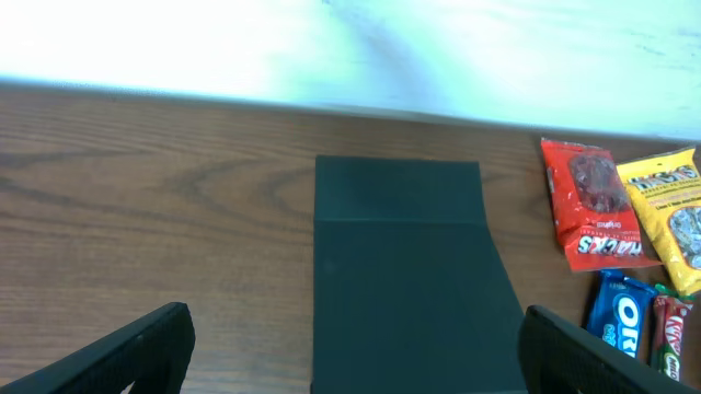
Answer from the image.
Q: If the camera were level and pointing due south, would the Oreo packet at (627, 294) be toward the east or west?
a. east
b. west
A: b
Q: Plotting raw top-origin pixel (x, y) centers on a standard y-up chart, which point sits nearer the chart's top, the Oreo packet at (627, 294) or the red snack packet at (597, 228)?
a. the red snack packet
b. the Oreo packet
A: b
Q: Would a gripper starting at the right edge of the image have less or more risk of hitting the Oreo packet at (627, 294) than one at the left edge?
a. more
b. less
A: a
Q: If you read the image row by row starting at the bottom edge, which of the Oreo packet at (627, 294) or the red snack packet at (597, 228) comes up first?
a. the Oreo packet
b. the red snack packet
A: a
